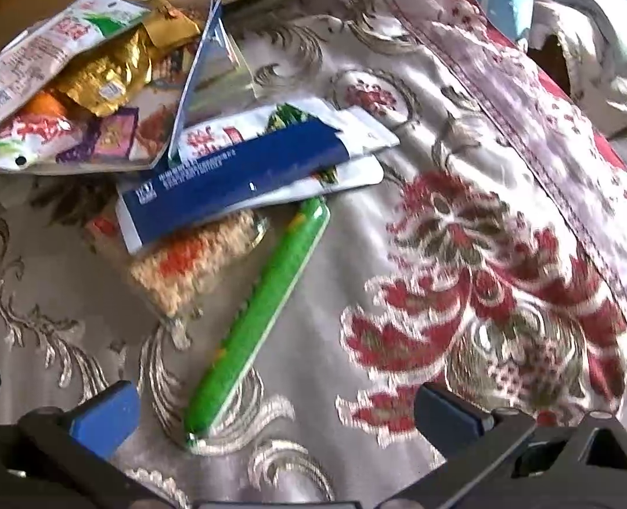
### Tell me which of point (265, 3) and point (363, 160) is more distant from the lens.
point (265, 3)

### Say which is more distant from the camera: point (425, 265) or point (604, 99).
point (604, 99)

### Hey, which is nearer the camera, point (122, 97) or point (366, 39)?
point (122, 97)

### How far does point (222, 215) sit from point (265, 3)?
approx. 280 millimetres

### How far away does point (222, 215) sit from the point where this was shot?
approx. 227 millimetres

